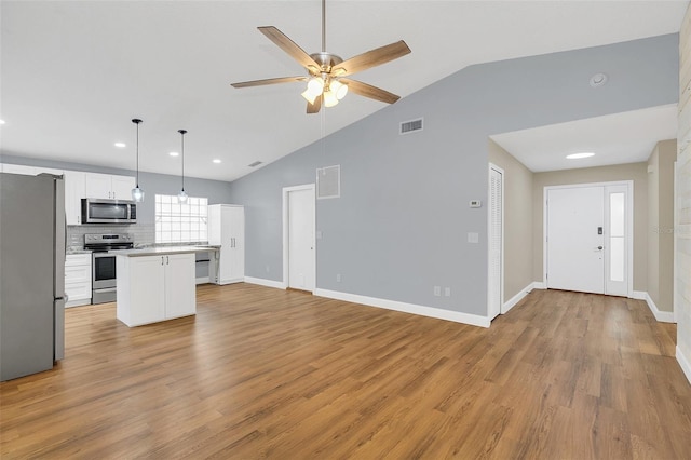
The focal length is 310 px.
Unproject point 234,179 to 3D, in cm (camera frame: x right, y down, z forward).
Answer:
(-290, -131, 810)

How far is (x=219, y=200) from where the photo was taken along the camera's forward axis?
808 cm

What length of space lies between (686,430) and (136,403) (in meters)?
3.83

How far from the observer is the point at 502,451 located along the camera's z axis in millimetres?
1832

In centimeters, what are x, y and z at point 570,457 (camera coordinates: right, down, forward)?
(130, 131, 179)

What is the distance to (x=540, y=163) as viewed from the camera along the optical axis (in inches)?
223

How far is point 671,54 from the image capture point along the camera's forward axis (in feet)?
10.1

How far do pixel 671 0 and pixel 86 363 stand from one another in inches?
248

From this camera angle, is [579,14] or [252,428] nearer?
[252,428]

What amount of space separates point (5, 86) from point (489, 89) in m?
5.70

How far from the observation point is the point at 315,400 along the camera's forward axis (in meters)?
2.38

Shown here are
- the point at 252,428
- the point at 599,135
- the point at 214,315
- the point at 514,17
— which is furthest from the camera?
the point at 214,315

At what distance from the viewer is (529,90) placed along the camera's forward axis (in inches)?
148

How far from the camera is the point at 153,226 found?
22.9 feet

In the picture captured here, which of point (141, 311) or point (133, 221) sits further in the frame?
point (133, 221)

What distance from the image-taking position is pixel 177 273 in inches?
178

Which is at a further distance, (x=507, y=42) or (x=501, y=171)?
(x=501, y=171)

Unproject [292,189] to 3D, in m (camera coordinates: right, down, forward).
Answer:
(-1.14, -0.86, 6.58)

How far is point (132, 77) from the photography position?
3516mm

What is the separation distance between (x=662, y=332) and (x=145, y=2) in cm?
660

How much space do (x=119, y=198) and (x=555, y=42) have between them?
740cm

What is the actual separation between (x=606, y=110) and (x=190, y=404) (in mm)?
4838

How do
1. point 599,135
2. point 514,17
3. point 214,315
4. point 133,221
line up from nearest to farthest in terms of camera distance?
point 514,17, point 599,135, point 214,315, point 133,221
